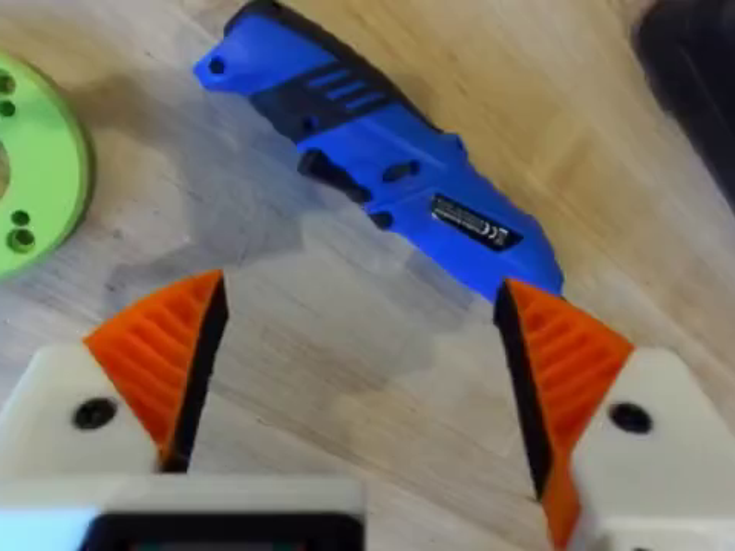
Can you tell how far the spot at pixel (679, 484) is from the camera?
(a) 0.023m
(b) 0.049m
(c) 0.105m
(c) 0.105m
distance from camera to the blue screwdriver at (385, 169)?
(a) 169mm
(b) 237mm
(b) 237mm
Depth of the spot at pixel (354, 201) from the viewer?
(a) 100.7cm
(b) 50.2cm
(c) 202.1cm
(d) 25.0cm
(d) 25.0cm
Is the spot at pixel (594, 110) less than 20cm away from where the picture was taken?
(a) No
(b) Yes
(a) No
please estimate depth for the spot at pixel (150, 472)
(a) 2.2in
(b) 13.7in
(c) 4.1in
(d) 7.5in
(c) 4.1in
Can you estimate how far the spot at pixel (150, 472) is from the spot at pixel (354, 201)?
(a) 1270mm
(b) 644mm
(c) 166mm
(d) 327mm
(c) 166mm
